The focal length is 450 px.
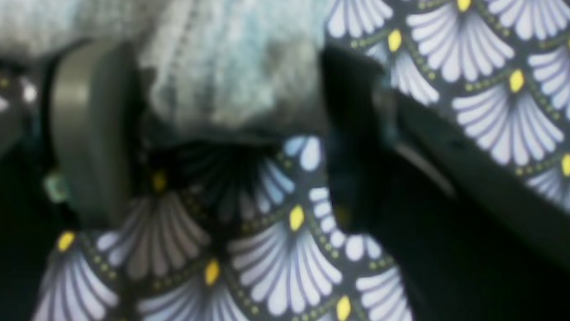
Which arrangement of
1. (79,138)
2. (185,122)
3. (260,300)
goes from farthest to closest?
(260,300) > (185,122) > (79,138)

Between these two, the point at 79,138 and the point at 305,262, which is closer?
the point at 79,138

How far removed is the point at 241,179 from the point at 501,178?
0.068m

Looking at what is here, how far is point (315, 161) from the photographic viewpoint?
0.433 feet

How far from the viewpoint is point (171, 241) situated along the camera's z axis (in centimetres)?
12.0

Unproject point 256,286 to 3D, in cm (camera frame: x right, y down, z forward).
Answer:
(-0.8, 3.4, 12.7)

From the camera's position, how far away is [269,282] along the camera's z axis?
12.8 centimetres

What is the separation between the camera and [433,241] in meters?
0.079

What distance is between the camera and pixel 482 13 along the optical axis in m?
0.146

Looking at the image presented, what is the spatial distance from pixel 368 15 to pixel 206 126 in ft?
0.223

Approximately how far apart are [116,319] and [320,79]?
3.10 inches

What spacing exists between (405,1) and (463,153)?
7.7 cm

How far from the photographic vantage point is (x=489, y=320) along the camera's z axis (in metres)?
0.071

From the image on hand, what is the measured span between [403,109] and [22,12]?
8.5cm

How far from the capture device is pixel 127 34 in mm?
100

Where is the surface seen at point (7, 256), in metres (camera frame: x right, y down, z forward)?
(-0.047, 0.017, 0.074)

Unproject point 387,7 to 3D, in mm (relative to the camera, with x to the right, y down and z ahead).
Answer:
(31, -47, 139)

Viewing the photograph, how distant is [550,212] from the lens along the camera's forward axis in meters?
0.068

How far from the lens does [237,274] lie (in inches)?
4.93

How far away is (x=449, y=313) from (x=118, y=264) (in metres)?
0.078

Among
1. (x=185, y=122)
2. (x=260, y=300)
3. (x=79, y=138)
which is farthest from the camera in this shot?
(x=260, y=300)

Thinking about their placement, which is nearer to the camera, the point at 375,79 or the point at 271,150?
the point at 375,79

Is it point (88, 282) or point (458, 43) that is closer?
point (88, 282)
